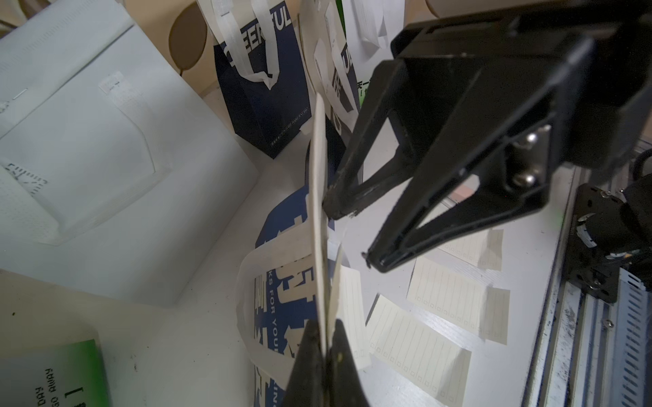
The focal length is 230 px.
which is deeper the spot at pixel 103,280 or the spot at pixel 261,20 The spot at pixel 261,20.
Is the camera more than 20 cm away from the spot at pixel 559,323? Return a boolean. True
what depth is the spot at pixel 556,231 at 38.8 cm.
camera distance: the spot at pixel 469,282 less than the spot at pixel 209,363? Return a boolean. False
